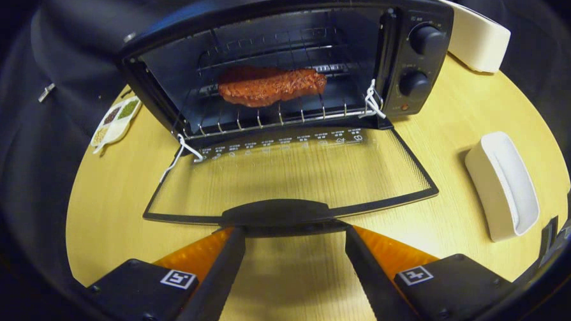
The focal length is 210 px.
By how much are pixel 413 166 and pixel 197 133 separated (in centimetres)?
26.9

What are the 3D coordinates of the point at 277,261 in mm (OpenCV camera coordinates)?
(-8, 115, 185)

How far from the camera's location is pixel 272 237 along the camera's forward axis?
0.652 feet

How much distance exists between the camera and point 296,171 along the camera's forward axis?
0.23 metres

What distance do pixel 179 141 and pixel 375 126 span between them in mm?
252

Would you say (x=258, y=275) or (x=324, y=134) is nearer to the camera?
(x=258, y=275)

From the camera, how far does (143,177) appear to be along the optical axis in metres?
0.27

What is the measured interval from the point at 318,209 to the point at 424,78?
0.19 meters

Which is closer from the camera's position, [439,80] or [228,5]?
[228,5]

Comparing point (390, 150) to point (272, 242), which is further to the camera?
point (390, 150)

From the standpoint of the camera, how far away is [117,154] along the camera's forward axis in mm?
321

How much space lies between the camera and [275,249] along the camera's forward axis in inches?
7.57

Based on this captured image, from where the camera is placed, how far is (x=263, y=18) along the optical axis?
0.12 m

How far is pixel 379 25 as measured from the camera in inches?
5.24

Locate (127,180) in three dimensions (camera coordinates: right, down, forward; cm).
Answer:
(-26.6, 4.6, 27.8)

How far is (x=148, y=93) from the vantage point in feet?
0.58

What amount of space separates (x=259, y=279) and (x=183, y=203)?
14.1 cm
